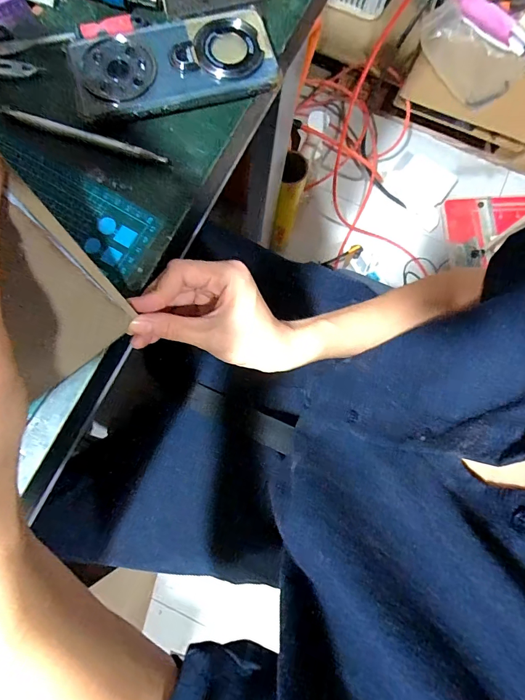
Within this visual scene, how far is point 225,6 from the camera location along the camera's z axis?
0.331 metres

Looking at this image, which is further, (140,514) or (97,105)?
(140,514)

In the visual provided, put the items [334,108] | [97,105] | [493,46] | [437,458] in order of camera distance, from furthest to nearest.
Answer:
[334,108] → [493,46] → [97,105] → [437,458]

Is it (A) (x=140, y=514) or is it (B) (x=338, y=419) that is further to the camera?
(A) (x=140, y=514)

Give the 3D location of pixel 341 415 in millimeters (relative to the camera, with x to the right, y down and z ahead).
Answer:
(67, 56, 327)

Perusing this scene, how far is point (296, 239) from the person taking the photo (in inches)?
44.44

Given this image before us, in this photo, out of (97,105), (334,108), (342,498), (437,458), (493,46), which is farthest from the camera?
(334,108)

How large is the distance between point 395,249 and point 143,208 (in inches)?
38.51

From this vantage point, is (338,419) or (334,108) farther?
(334,108)

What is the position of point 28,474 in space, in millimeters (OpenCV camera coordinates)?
(-159, 85, 254)

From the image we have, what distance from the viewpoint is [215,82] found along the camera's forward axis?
30.8 centimetres

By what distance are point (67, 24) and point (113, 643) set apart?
45.8 centimetres

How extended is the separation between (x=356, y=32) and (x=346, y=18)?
0.049 meters

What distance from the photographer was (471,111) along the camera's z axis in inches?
37.27

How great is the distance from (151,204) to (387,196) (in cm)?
105.7

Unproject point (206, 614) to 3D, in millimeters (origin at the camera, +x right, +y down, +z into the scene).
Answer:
(-140, 663, 953)

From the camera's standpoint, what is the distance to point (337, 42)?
43.64 inches

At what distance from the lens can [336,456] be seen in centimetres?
30.2

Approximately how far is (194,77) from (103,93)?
0.073 metres

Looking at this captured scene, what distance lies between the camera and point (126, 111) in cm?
29.9

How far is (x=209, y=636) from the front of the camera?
932mm

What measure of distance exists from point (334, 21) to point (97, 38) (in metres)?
1.106

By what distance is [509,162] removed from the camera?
46.60 inches
